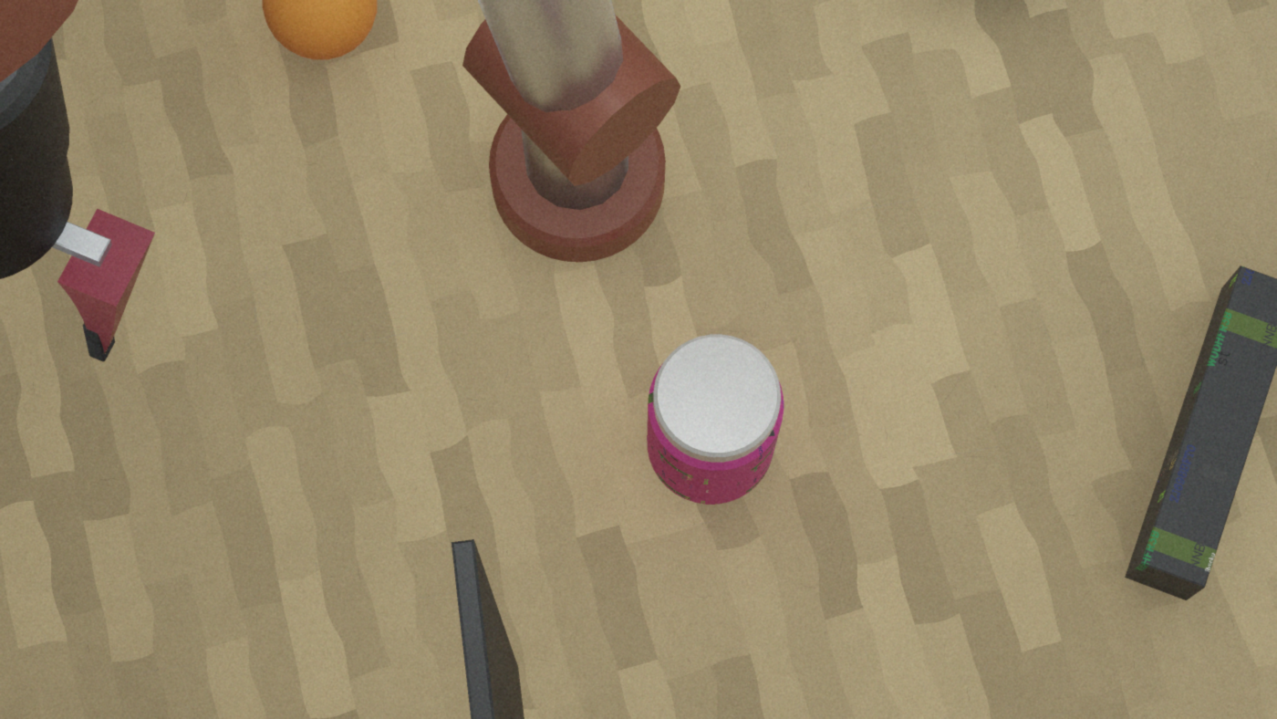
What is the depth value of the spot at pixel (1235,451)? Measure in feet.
Approximately 4.0 ft
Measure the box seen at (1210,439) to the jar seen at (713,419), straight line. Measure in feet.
Approximately 0.9 ft
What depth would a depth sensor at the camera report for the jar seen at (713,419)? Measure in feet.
Approximately 3.8 ft
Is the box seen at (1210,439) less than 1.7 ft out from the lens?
Nope
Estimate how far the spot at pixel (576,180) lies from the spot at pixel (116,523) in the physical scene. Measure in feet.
Approximately 1.1 ft
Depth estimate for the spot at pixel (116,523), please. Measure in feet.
Approximately 4.1 ft
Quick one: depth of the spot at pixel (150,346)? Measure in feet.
Approximately 4.2 ft
